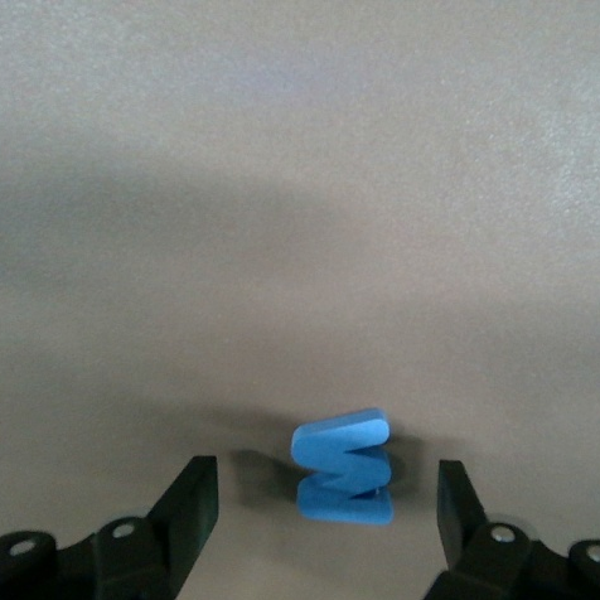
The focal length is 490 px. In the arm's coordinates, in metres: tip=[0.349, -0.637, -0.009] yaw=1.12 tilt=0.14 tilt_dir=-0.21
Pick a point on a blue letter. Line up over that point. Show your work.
Blue letter: at (343, 468)
Spot straight below the gripper: (327, 492)
Gap right in the image ≈ 0.006 m
Gap up in the image ≈ 0.013 m
Image right, in the arm's axes = (cos(yaw), sin(yaw)) = (cos(1.12), sin(1.12)) = (0.436, 0.900)
Image up, in the arm's axes = (-sin(yaw), cos(yaw)) = (-0.900, 0.436)
Move = gap right × image right + gap up × image up = 0.006 × (0.436, 0.900) + 0.013 × (-0.900, 0.436) = (-0.009, 0.011) m
New position = tip + move = (0.349, -0.637) + (-0.009, 0.011) = (0.340, -0.626) m
Distance to move = √((-0.009)² + 0.011²) = 0.014 m
Already lined up (within 0.02 m)? 0.014 < 0.02, so yes
